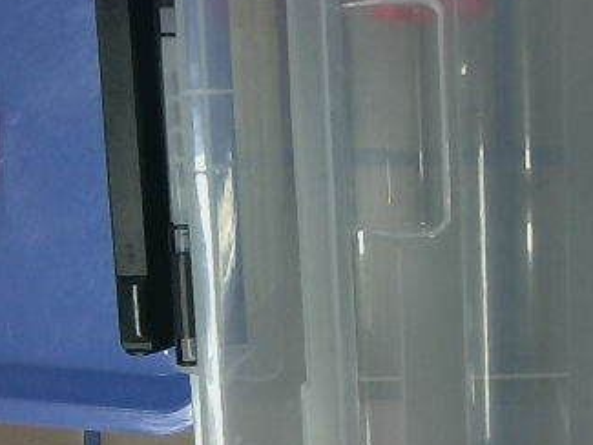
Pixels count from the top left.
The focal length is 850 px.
Q1. Along the viewing direction, how far away is the surface at (x=70, y=389)?
A1. 49.4 centimeters

Q2. Along the viewing direction, how far away is the surface at (x=132, y=234)?
A2. 33.4 centimeters

Q3. Along the viewing direction, how far away is the surface at (x=13, y=166)?
A3. 49.5 centimeters

Q4. Along the viewing direction, how far away is the surface at (x=2, y=119)?
A4. 49.0 centimeters

Q5. Along the viewing direction, how far away is the surface at (x=95, y=170)?
A5. 48.8 centimeters

Q6. Along the viewing direction, how far away is the surface at (x=123, y=208)?
A6. 33.5 centimeters

